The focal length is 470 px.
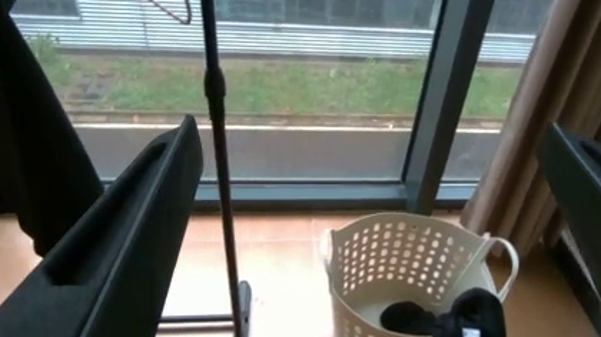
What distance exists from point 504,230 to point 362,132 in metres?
0.584

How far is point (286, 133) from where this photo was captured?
1.605 meters

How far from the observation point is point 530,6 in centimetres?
127.4

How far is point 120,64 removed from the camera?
1.368 meters

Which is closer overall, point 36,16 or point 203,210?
point 36,16

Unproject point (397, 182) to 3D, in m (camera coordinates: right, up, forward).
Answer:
(0.376, -0.053, 1.768)

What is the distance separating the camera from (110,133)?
1.526 meters

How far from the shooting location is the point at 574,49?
1.129 metres

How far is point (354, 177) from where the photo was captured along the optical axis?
1.777 m

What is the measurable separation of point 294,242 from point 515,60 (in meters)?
0.912

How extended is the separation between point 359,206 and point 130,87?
855 millimetres

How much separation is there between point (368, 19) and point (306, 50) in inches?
8.09

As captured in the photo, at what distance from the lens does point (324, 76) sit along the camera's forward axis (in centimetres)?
146.2

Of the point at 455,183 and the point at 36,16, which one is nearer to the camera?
the point at 36,16

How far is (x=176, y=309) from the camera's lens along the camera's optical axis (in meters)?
1.317

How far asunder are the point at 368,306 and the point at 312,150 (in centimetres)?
59.9

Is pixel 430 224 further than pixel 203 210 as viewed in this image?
No

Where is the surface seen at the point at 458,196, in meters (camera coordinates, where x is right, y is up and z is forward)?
(0.584, -0.103, 1.664)

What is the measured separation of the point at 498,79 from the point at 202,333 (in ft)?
3.815

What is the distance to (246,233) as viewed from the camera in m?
1.548

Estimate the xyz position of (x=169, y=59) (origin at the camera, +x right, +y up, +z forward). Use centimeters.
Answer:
(-37.8, 31.9, 136.8)
